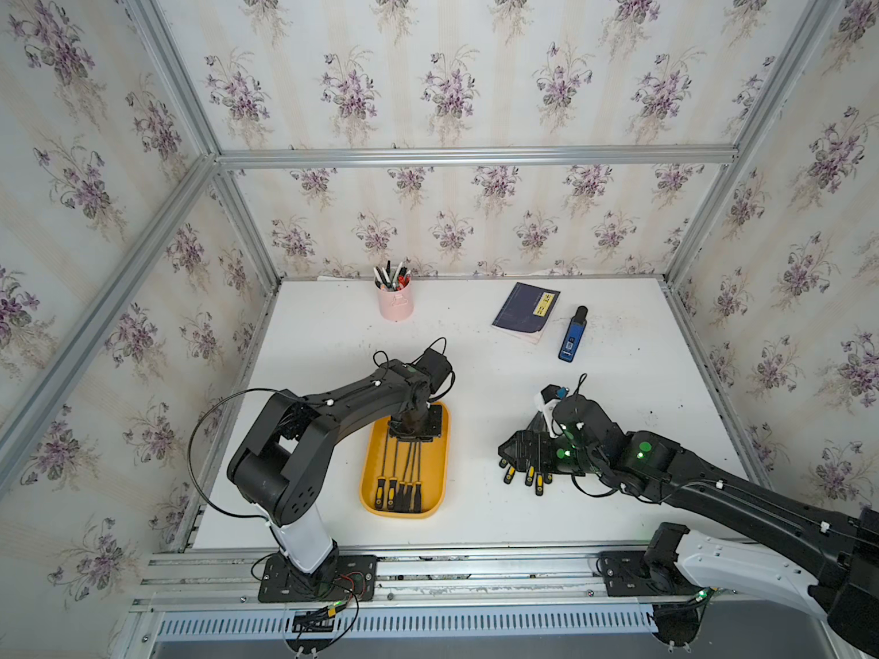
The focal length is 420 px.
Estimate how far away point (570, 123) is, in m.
0.94
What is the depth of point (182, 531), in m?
0.84
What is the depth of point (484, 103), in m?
0.91
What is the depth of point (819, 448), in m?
0.79
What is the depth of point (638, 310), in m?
1.18
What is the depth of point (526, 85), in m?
0.88
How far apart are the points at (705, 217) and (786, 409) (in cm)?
50.5
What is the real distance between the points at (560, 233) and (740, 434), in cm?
65.9
